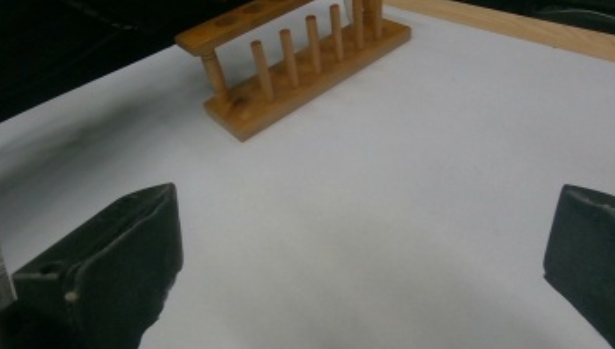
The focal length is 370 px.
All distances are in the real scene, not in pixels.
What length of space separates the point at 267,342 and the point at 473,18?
476mm

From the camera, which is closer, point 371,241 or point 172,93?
point 371,241

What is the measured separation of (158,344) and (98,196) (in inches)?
6.21

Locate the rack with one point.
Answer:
(301, 52)

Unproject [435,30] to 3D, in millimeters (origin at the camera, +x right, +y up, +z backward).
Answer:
(153, 172, -438)

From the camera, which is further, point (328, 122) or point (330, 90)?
point (330, 90)

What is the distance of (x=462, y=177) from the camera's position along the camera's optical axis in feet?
0.897

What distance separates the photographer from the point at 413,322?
0.206 m

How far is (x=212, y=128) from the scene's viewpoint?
37.1 cm

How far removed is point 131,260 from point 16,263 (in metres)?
0.283

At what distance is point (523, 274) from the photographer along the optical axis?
214 millimetres

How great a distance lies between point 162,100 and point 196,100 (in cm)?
4.3

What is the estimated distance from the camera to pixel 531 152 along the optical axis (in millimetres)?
280

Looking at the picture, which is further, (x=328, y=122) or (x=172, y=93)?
(x=172, y=93)

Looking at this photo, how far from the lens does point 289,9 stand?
0.345 meters

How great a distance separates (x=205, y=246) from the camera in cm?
26.7

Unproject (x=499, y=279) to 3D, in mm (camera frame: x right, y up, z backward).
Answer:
(113, -62, -215)

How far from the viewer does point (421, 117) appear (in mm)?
329
